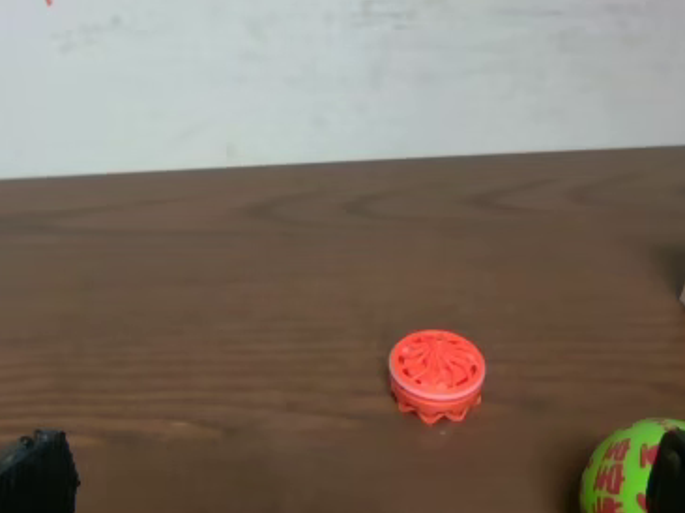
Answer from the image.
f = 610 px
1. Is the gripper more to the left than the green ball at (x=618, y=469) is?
Yep
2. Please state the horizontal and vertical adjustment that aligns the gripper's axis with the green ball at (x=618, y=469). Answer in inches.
4.0 in to the right and 4.2 in down
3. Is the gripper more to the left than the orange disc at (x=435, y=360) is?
Yep
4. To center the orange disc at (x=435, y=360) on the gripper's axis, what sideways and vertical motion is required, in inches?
1.8 in to the right and 5.1 in down
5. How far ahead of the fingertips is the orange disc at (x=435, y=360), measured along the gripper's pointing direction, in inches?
Approx. 7.9 in
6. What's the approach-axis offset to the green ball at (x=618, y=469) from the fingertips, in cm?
Approx. 10.1 cm
